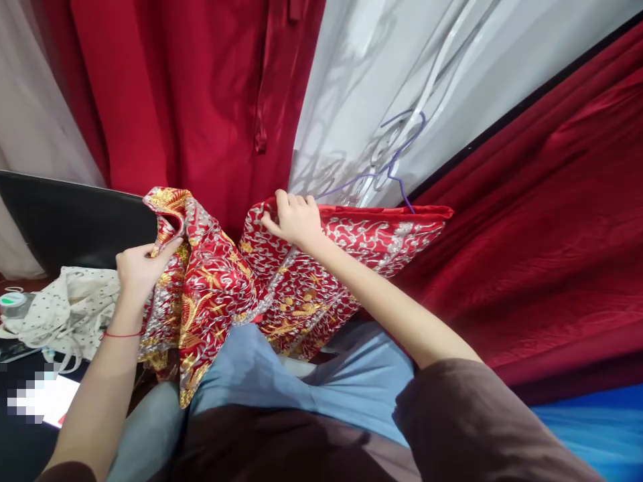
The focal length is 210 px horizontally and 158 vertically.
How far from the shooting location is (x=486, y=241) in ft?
1.666

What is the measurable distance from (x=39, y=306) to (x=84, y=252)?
275 mm

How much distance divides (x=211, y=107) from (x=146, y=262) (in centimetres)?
34.6

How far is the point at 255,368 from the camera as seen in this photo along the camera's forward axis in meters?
0.429

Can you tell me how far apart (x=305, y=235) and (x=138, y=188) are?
356 millimetres

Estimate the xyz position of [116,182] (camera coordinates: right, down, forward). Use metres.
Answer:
(-0.384, -0.152, 0.309)

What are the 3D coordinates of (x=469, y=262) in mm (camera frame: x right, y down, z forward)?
(272, 55, 519)

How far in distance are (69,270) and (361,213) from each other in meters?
0.623

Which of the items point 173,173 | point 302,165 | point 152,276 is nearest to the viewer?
point 152,276

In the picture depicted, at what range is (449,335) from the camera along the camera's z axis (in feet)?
0.966

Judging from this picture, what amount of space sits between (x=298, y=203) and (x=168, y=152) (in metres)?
0.283

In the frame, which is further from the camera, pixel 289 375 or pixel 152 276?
pixel 289 375

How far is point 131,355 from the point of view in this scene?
22.0cm

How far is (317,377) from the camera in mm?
535

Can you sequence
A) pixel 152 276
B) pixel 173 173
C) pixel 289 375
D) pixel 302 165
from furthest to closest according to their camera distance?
pixel 302 165
pixel 289 375
pixel 173 173
pixel 152 276

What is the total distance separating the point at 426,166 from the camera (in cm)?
72.0

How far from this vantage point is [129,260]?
237mm

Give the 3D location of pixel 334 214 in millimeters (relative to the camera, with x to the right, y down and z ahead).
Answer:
(16, -61, 382)

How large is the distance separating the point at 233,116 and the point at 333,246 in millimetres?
350

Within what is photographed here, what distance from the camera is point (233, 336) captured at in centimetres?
48.4

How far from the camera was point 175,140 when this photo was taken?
32.1cm

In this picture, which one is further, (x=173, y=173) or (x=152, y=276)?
(x=173, y=173)
